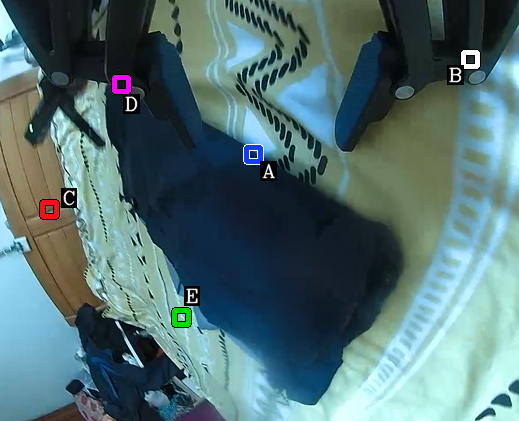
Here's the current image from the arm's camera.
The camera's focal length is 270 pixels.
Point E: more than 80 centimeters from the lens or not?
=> no
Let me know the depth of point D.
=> approx. 6.9 centimeters
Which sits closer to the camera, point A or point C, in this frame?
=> point A
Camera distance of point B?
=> approx. 5.1 centimeters
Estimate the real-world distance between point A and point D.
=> approx. 13.5 centimeters
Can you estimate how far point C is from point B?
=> approx. 153.5 centimeters
